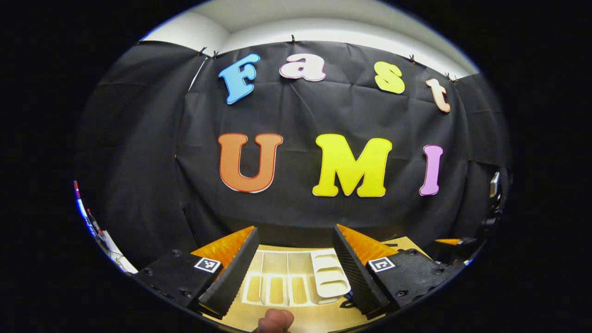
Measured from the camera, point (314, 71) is 507 millimeters away.
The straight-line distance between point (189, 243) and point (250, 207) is 499 millimeters.
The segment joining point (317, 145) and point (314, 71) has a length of 389 millimeters.
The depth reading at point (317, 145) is 550 millimeters.
